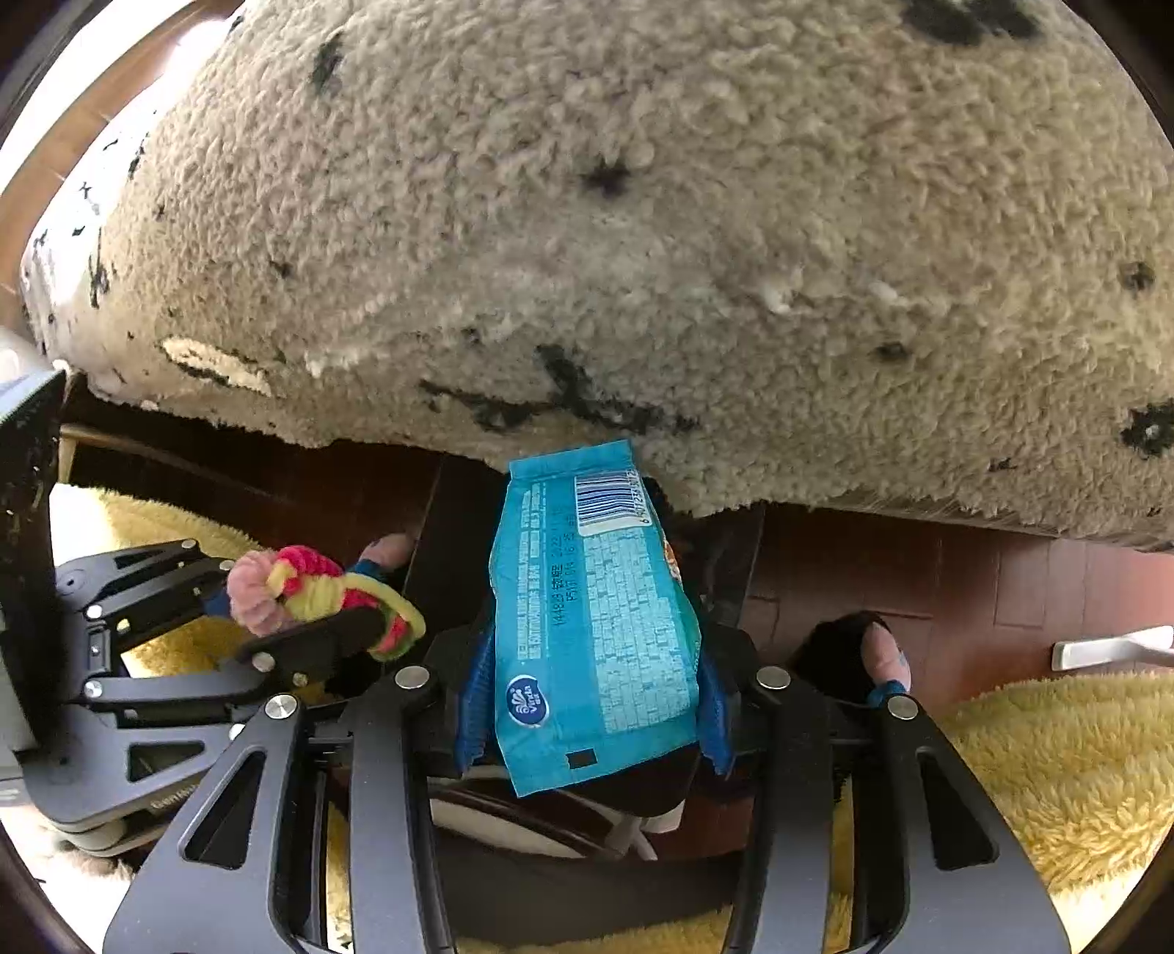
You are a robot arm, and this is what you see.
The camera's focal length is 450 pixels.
Prompt: What's the depth to the blue wrapper pack? Measure in inches. Number only.
Response: 3.5

Prompt: Not the length, the width: how wide is the blue wrapper pack? Measure in inches. Number only.
Response: 1.7

